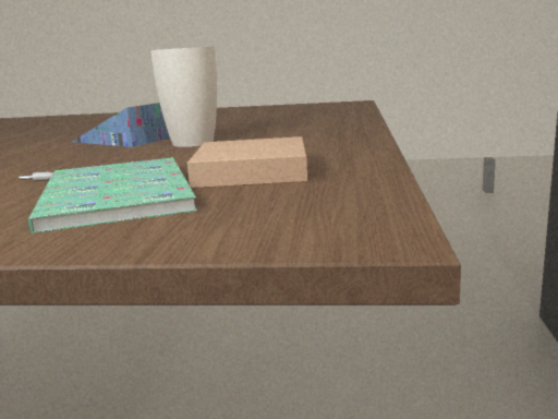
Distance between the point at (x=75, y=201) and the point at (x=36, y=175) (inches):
7 in
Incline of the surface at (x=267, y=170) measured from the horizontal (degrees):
90°
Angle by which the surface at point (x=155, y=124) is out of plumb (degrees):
0°
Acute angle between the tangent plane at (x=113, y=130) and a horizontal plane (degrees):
90°
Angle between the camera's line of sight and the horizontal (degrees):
17°
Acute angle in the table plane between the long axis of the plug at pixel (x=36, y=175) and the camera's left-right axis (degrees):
2°
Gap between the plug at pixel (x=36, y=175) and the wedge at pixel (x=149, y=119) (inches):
8 in
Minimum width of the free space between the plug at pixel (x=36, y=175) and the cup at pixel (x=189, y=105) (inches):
8 in
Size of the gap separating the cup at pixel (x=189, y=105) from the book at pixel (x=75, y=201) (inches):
6 in
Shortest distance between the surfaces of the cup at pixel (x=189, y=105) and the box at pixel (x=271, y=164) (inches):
5 in
